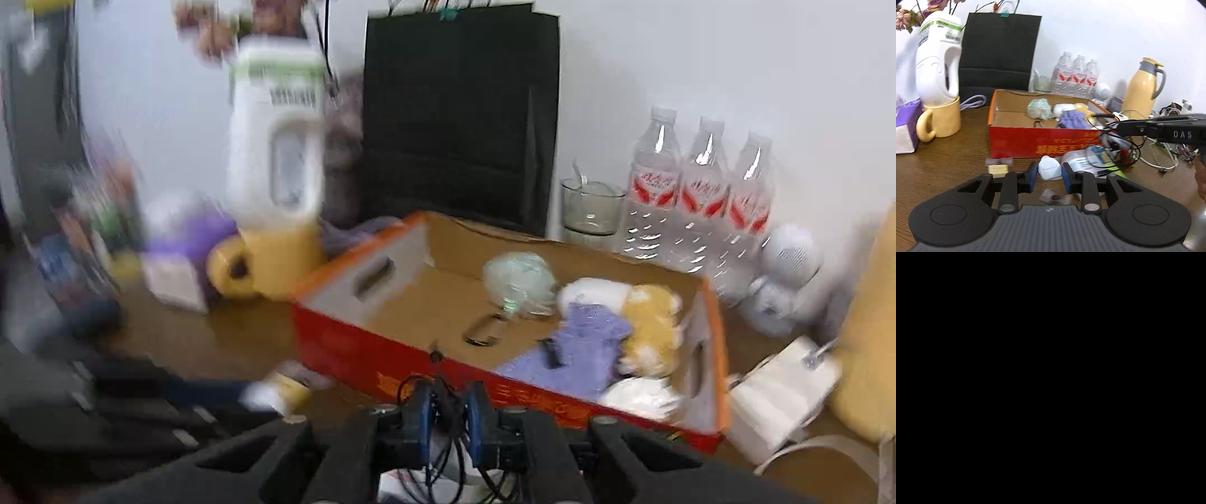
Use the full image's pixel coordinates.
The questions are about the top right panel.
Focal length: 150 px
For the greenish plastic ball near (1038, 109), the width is 3 in.
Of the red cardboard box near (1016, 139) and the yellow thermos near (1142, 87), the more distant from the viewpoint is the yellow thermos.
